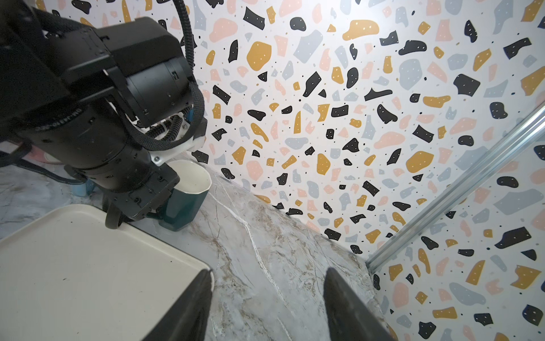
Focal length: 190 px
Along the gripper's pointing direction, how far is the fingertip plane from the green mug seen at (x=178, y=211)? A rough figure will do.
Around 0.21m forward.

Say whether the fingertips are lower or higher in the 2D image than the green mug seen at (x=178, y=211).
The fingertips are lower in the 2D image.

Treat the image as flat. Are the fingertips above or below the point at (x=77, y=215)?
In the image, the fingertips are below the point at (x=77, y=215).

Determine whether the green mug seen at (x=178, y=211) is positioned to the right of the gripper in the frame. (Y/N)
N

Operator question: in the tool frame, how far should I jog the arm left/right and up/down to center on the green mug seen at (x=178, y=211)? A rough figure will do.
The gripper should go 0.15m left and 0.13m down.

